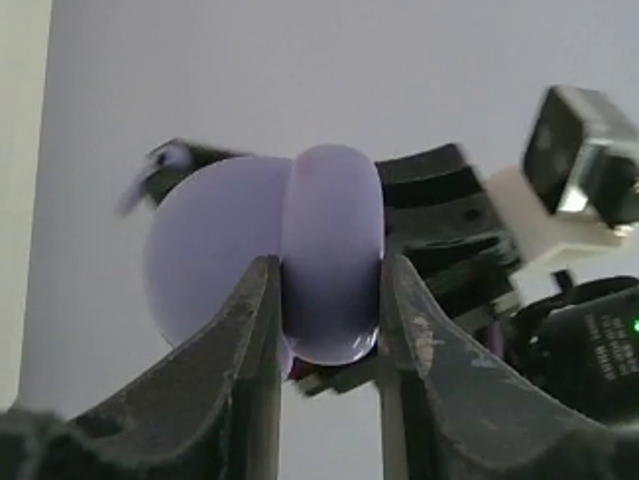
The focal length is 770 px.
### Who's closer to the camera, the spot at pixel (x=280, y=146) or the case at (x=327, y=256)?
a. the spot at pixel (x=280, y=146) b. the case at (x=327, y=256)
b

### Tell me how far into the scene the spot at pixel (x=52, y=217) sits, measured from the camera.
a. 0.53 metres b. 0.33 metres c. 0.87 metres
c

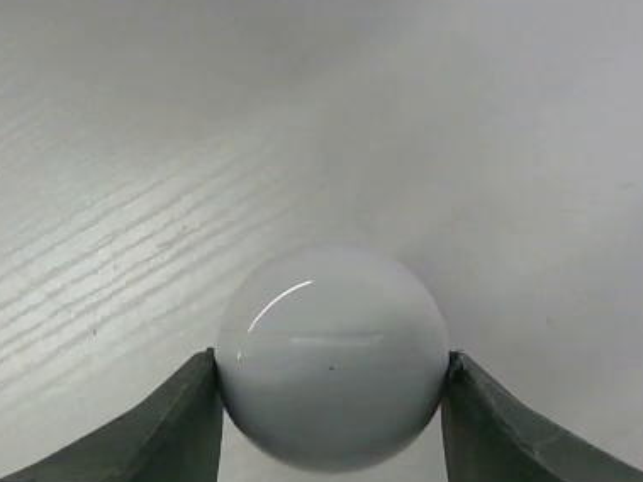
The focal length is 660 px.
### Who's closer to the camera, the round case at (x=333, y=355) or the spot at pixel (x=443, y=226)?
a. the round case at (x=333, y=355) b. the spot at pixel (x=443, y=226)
a

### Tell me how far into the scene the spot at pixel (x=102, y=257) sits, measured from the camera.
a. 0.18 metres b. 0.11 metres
a

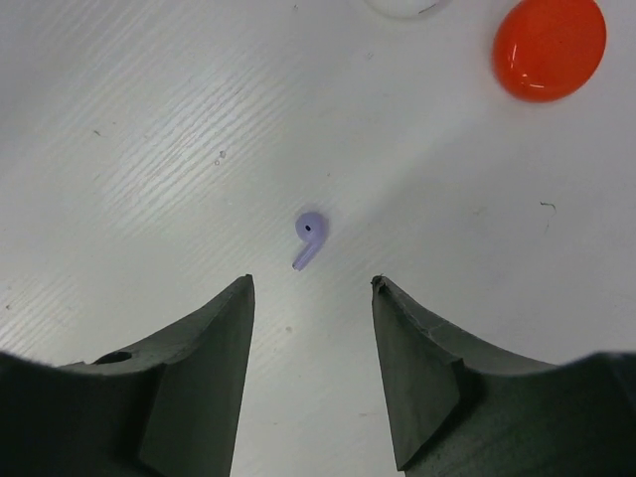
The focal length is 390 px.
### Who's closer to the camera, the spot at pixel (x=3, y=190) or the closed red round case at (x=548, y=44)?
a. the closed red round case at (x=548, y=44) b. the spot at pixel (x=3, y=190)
a

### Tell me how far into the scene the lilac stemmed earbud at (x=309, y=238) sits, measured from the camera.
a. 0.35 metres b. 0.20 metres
b

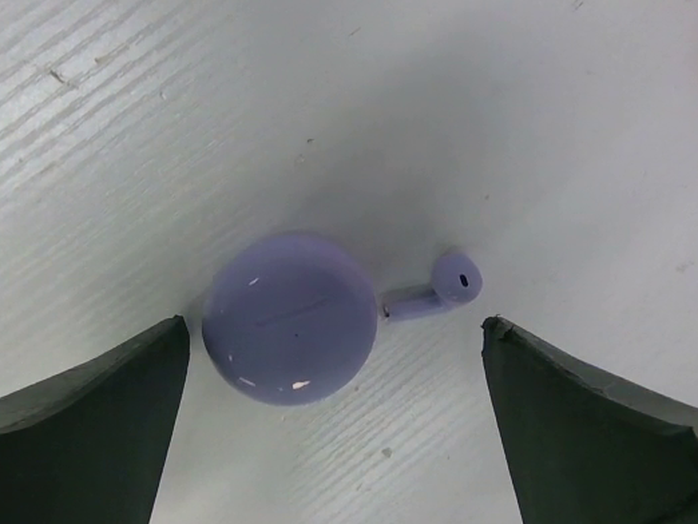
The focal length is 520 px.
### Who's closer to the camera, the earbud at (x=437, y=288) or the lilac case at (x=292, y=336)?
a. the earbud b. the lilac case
b

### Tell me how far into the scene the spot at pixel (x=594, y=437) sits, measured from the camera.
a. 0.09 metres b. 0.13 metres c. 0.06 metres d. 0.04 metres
a

